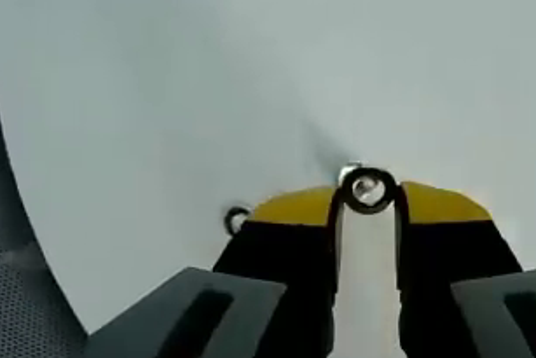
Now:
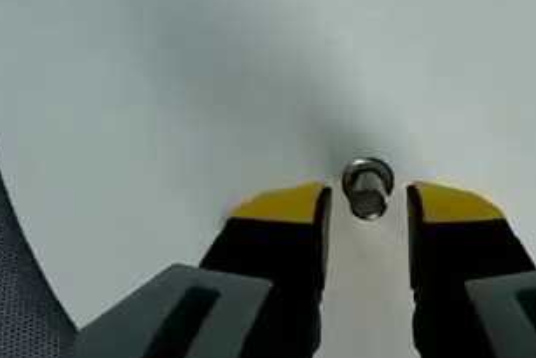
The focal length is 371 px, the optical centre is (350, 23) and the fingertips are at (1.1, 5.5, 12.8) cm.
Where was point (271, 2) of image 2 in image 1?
[277, 44]
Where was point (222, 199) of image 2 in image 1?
[221, 201]
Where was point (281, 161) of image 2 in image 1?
[278, 166]
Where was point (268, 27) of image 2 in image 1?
[274, 62]
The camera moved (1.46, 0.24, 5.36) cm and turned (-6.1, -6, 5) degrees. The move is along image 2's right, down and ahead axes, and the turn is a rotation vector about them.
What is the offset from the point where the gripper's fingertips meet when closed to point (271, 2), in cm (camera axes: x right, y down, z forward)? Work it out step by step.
Match in image 1: (277, 44)
Lens distortion: small
Corrected for the turn = (277, 44) rotated by (6.1, 6, -5) degrees = (317, 9)
Shift in x = 317 - 271 = 46 px
Pixels from centre = 317 - 350 = -33 px
Depth = (focal length * move right - pixels from centre * move ahead) / shift = (371 * 1.46 - (-33) * 5.36) / 46 = (541.66 - (-176.88)) / 46 = 718.54 / 46 = 15.6 cm
Right of the camera = (x - centre x) * depth / focal length = (271 - 350) * 15.6 / 371 = -3.3 cm
Down from the camera = (y - centre y) * depth / focal length = (2 - 23) * 15.6 / 371 = -0.9 cm
Offset = (right, down, depth) - fingertips = (-3.3, -0.9, 15.6) - (1.1, 5.5, 12.8) = (-4.4, -6.4, 2.8) cm
Between the fingers? no
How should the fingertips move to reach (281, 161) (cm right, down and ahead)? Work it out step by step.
Match in image 1: (278, 166)
Lens distortion: large, but it mostly cancels out here
Corrected for the turn = (278, 166) rotated by (6.1, 6, -5) degrees = (330, 125)
Shift in x = 330 - 281 = 49 px
Pixels from centre = 330 - 350 = -20 px
Depth = (focal length * move right - pixels from centre * move ahead) / shift = (371 * 1.46 - (-20) * 5.36) / 49 = (541.66 - (-107.2)) / 49 = 648.86 / 49 = 13.2 cm
Right of the camera: about -2.6 cm
Down from the camera: about 5.3 cm
Offset = (right, down, depth) - fingertips = (-2.6, 5.3, 13.2) - (1.1, 5.5, 12.8) = (-3.7, -0.2, 0.4) cm
Between the fingers? maybe
